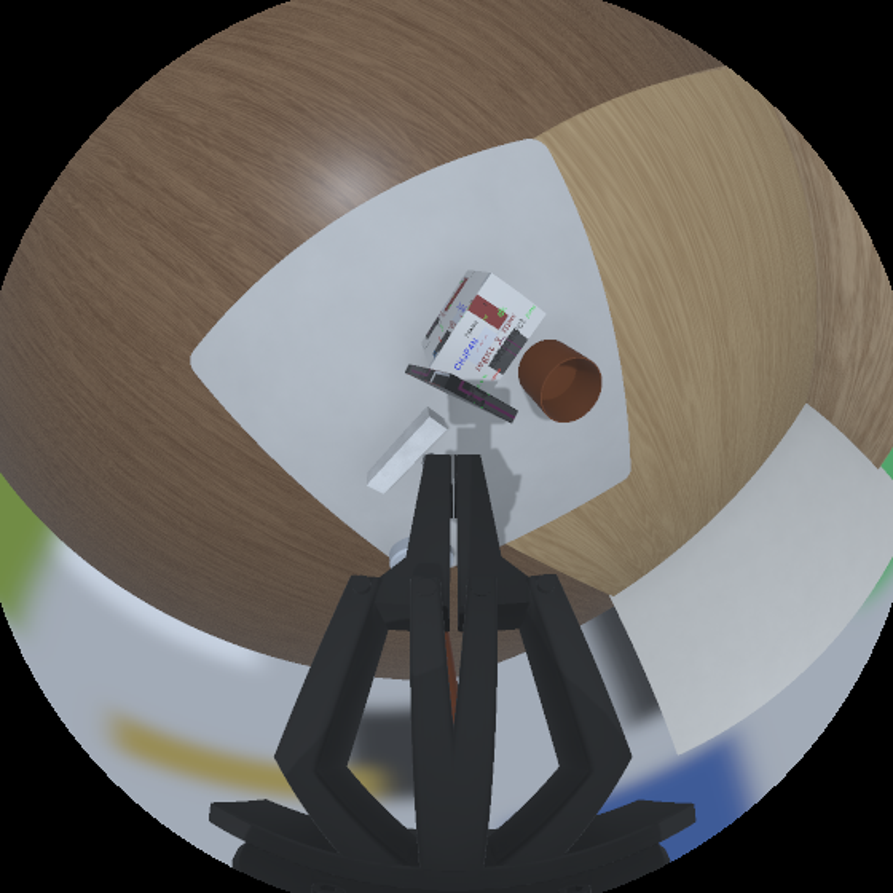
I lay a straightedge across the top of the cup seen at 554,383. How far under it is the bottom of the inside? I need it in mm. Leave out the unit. 42
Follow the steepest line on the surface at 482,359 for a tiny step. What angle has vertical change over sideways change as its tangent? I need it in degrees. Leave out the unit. 0
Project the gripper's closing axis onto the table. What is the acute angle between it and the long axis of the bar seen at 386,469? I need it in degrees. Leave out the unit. 46
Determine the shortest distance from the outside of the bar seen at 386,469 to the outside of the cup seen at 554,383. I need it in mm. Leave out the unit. 80
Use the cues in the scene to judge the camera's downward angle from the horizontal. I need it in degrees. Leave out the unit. 53
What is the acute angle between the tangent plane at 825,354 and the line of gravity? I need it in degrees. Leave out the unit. 0
